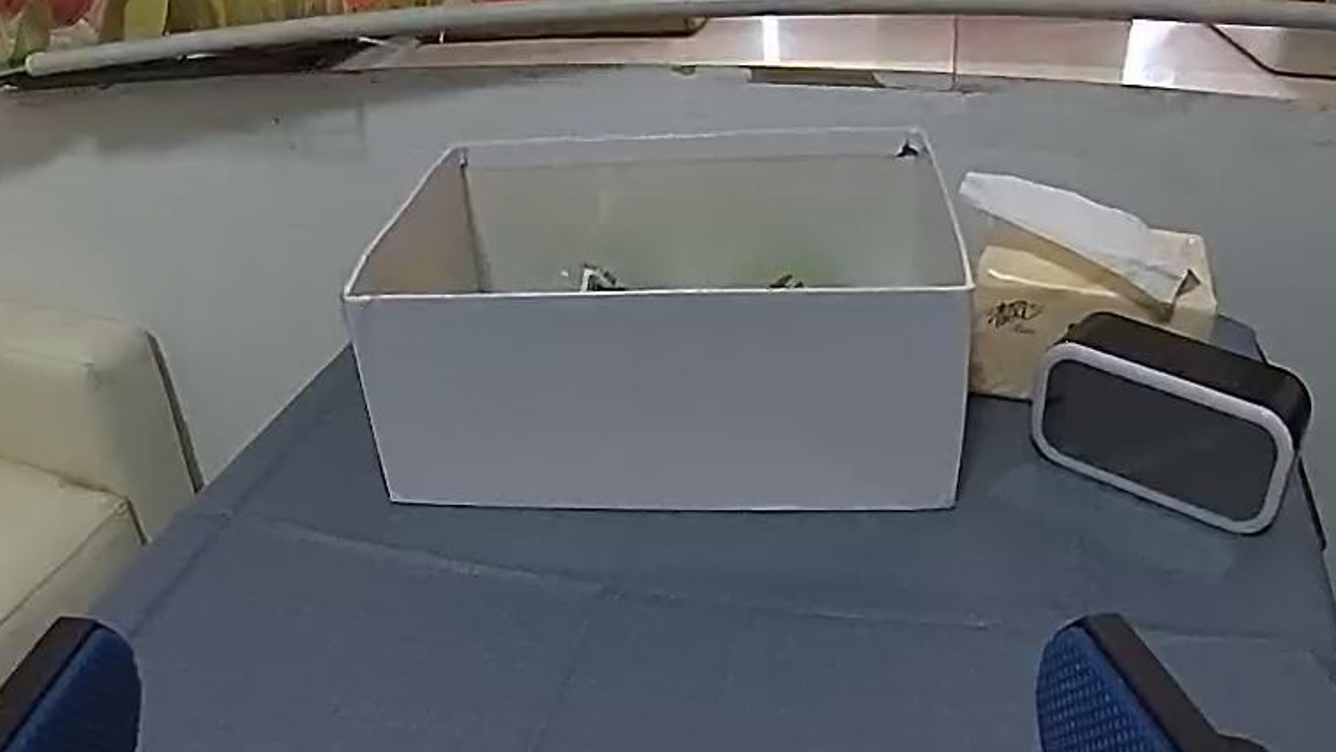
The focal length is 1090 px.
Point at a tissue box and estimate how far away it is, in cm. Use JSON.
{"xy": [1033, 293], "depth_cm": 53.2}
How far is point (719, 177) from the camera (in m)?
0.648
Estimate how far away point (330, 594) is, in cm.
49.1
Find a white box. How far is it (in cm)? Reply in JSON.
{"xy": [689, 389], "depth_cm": 48.6}
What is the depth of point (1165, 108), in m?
0.637
